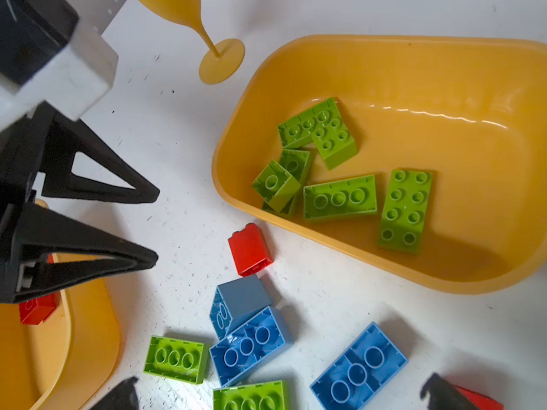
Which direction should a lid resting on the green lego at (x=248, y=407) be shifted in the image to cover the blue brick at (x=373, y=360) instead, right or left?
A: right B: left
A

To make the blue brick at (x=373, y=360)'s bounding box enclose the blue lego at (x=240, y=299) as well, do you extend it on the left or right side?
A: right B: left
B

